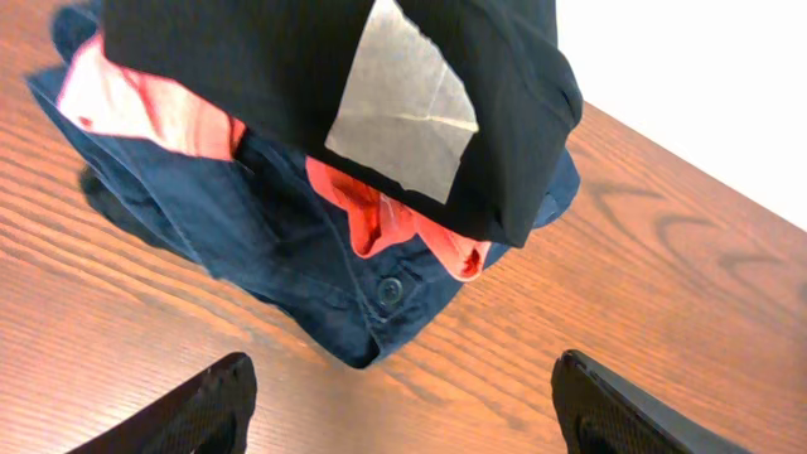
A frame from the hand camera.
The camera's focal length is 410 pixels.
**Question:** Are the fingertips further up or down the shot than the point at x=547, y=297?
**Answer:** Down.

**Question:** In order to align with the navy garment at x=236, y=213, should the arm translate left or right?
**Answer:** Left.

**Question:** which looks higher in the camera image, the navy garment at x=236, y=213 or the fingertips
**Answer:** The navy garment at x=236, y=213.

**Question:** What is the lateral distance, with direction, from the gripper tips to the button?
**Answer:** Left: 8mm.

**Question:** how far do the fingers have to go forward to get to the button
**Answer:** Approx. 124mm.

